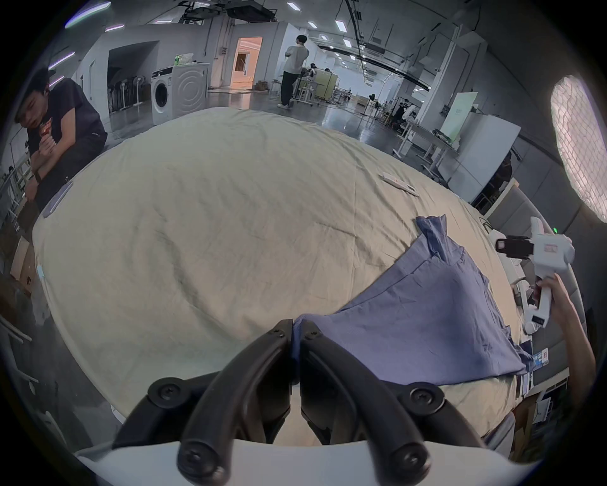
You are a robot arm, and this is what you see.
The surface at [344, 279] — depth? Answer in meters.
Approximately 0.258 m.
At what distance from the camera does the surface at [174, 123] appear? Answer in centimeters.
The surface at [174, 123] sits about 55.0 cm away.
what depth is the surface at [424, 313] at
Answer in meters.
0.249 m, roughly.
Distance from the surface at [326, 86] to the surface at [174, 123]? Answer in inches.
Somewhere around 256.5 in.
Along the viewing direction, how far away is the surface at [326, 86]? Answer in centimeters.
Around 462.2 cm.
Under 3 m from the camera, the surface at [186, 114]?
Yes.
